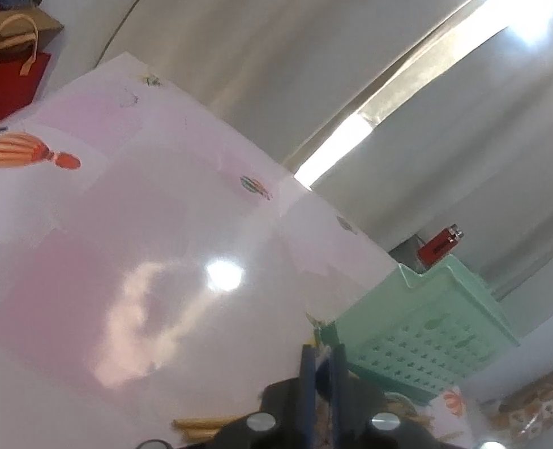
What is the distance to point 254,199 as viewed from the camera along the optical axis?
423mm

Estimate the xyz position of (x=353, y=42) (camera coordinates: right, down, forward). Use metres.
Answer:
(0.225, -0.598, 0.998)

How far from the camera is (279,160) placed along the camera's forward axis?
119.5 cm

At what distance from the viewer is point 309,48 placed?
3.390 feet

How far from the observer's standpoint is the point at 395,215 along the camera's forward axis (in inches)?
51.38

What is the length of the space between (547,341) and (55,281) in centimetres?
181.8

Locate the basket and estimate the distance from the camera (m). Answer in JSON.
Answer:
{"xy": [425, 340], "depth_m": 0.263}

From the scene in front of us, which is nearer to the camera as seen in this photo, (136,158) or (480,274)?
(136,158)

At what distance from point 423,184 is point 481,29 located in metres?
0.654

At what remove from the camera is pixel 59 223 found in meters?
0.197

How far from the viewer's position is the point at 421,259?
122.4cm

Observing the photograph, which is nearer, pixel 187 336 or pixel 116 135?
pixel 187 336

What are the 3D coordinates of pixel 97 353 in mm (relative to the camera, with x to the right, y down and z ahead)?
(-99, 65, 160)

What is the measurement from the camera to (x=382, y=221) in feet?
4.371

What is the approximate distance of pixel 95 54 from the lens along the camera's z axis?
3.164 ft

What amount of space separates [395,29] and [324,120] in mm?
395

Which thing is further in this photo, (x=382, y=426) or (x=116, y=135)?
(x=116, y=135)

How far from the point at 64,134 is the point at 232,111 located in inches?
37.86
